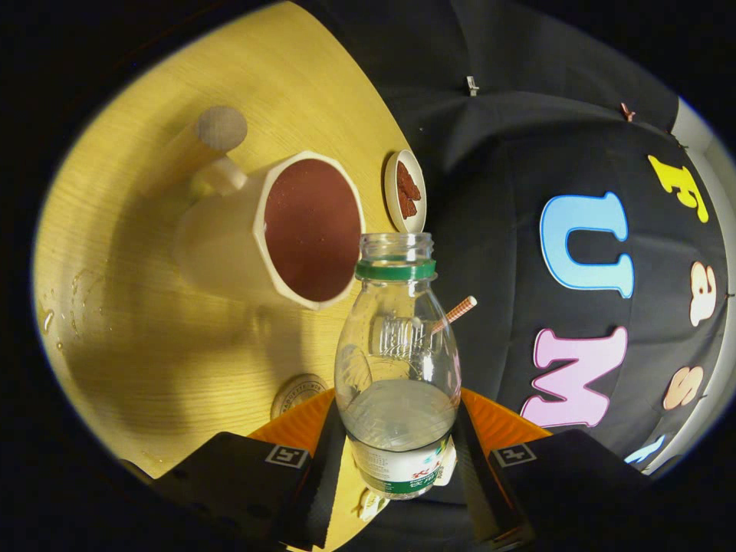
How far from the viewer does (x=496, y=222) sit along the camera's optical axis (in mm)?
573

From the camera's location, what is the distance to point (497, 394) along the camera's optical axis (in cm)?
49.6

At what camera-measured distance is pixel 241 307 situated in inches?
7.79

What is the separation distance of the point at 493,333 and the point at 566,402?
1.027ft

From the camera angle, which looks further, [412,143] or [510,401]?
[412,143]

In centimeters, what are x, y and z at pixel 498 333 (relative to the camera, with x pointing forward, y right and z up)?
(52.5, 30.8, -15.6)

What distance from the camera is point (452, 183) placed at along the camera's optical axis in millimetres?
656

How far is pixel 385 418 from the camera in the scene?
0.301 feet

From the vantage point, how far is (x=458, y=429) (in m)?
0.09

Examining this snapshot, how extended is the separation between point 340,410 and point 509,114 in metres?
0.97

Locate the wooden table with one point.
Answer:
(133,230)

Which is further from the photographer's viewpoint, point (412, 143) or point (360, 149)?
point (412, 143)

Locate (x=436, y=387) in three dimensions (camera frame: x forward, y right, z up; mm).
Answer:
(93, 28, -54)

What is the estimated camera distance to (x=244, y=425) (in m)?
0.17

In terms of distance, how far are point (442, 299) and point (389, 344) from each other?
54.4cm

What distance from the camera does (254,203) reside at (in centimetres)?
10.2

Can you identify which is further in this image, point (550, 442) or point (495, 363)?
point (495, 363)

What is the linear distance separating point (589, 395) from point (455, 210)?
0.70m
